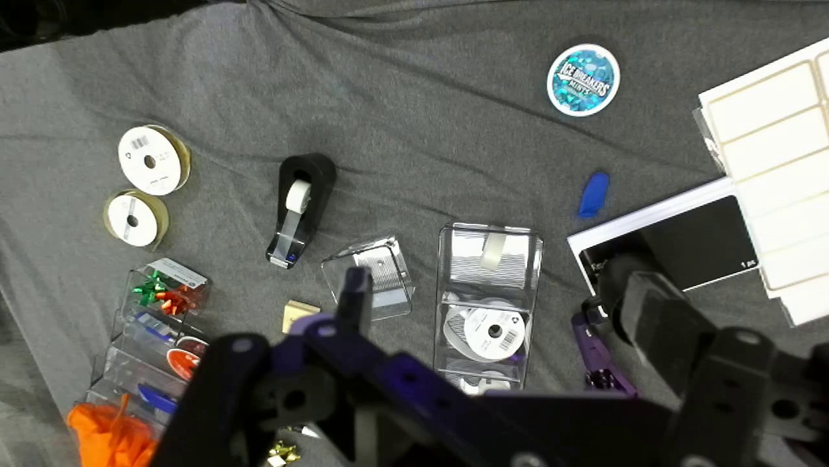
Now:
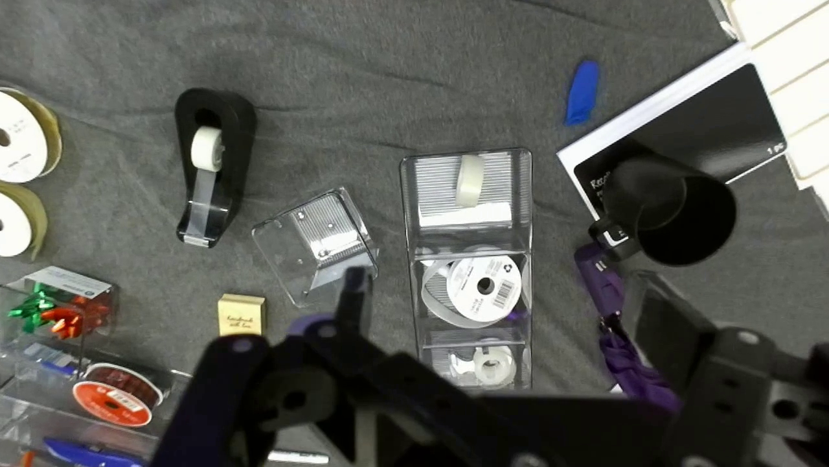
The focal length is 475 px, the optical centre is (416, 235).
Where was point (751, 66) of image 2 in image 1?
[733, 197]
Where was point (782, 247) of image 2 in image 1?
hidden
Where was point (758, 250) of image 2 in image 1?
hidden
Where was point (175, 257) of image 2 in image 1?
[257, 266]
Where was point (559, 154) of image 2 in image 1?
[569, 239]
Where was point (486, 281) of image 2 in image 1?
[496, 327]
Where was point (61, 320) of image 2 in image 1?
[168, 301]
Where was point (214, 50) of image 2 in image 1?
[313, 122]
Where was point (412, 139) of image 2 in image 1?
[453, 208]
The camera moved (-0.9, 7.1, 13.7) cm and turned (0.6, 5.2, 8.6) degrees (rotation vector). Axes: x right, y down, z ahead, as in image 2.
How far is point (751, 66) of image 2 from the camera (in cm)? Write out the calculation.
Match in image 1: (733, 197)
Lens distortion: small
With the camera's turn undone = (733, 197) rotated by (-0.6, -5.2, -8.6) degrees = (666, 163)
Shift in y = 163 - 66 = 97 px
Pixels from centre = 163 - 235 = -72 px
Depth = (focal length * move down - pixels from centre * move ahead) / shift = (475 * 7.1 - (-72) * 13.7) / 97 = (3372.5 - (-986.4)) / 97 = 4358.9 / 97 = 44.9 cm
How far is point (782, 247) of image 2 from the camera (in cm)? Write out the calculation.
Match in image 1: hidden, so can't triangulate
Estimated depth: about 53.4 cm
